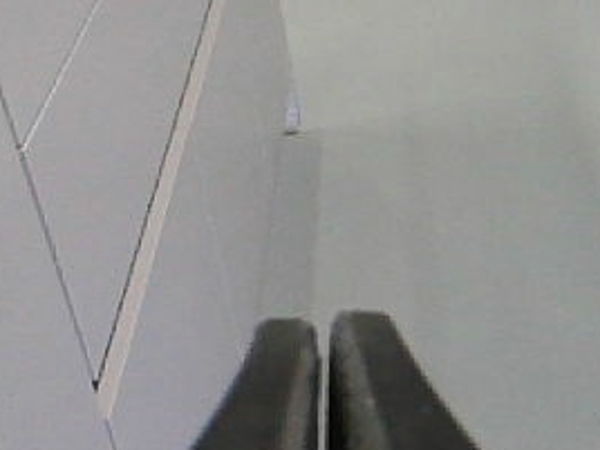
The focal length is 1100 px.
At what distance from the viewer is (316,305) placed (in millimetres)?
1574

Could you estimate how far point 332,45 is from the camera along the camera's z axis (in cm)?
222.5

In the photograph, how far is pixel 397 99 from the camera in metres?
2.013

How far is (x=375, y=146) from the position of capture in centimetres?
189.2

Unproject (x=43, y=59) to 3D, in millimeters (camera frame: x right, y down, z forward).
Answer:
(-165, -106, 705)

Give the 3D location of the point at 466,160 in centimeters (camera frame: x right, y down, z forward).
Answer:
(27.5, -10.7, 181.7)

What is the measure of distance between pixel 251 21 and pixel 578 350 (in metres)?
0.622

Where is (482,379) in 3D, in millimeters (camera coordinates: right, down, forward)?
(229, 194, 1410)

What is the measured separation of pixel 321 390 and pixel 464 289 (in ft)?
4.790

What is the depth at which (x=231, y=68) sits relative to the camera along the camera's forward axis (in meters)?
1.340

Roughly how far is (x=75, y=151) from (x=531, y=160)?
1.165 meters

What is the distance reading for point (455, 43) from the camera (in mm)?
2153

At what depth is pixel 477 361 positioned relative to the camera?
1438mm

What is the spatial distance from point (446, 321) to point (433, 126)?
506 mm

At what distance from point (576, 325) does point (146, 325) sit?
756 millimetres

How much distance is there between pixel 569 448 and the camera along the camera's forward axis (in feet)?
4.272

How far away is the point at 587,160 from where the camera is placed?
1764 millimetres

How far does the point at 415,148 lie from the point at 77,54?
1.156m
